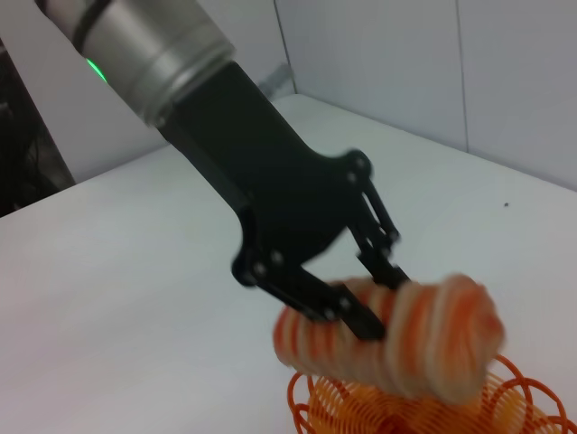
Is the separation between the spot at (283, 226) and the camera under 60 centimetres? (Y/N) Y
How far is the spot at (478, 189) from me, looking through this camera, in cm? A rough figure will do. I'd say 59 centimetres.
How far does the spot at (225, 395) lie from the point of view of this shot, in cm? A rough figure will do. Maybe 45 centimetres.
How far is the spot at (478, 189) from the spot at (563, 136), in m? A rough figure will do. About 0.10 metres apart.
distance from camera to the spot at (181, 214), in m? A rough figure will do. Roughly 0.73 metres from the viewpoint.
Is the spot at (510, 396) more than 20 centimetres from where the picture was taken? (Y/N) Y
